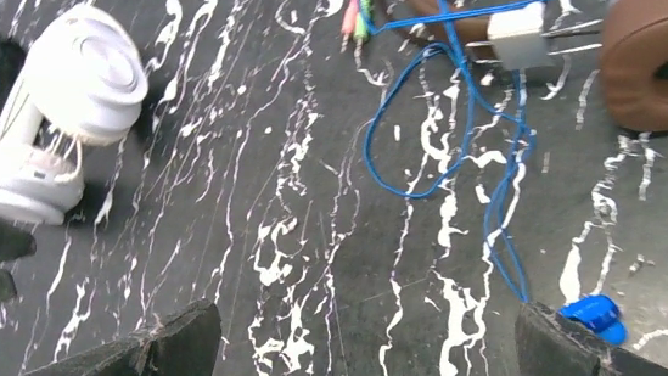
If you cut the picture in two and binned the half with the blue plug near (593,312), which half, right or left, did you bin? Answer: Right.
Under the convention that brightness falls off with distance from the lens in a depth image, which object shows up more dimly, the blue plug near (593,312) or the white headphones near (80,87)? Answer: The white headphones.
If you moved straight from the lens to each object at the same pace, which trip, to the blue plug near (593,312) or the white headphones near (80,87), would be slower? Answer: The white headphones.
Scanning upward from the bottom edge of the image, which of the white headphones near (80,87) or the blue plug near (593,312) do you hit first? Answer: The blue plug.
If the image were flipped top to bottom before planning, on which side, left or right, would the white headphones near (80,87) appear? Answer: Left.
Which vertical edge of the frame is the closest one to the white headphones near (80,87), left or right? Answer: Left.
